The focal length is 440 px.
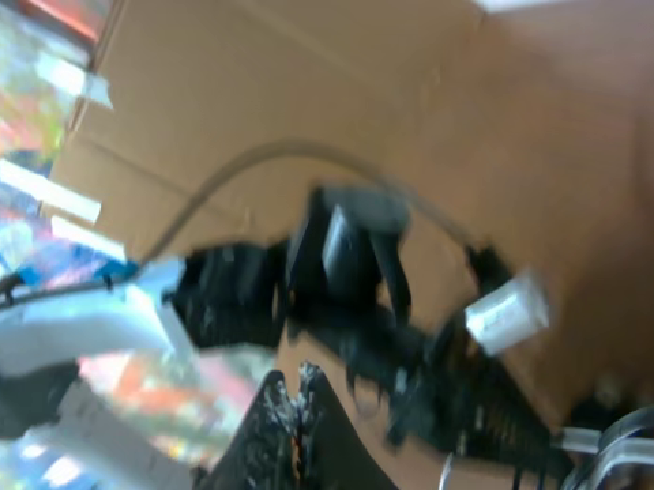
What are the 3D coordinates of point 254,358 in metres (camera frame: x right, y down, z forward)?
(-0.196, 0.303, 1.167)

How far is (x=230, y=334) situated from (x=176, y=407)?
1.064 m

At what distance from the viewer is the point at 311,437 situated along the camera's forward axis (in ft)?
0.210

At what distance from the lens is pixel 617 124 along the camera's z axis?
0.426 metres

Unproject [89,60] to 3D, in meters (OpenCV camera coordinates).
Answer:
(-0.464, -0.361, 0.814)

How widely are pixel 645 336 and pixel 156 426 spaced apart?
4.105ft

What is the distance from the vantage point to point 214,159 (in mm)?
918

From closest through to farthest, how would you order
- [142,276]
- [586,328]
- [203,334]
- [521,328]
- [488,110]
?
[521,328] → [203,334] → [142,276] → [586,328] → [488,110]

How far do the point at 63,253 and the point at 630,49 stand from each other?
3.541 feet

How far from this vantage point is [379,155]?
94.7 cm

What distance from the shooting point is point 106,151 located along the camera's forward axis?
889mm

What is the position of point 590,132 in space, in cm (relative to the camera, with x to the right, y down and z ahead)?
(25.3, -10.9, 45.1)

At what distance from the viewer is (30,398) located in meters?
0.354

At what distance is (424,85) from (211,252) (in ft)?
2.314

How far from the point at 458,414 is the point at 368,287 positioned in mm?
92

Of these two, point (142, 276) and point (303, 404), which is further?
point (142, 276)

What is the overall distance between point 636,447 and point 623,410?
0.081 ft

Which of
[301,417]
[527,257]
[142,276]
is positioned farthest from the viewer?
[527,257]

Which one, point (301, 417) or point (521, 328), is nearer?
point (301, 417)

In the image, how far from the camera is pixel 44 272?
3.274 feet

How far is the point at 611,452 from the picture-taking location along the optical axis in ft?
0.945

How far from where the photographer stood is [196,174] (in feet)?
3.049

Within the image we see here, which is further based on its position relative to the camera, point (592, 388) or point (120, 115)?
point (120, 115)
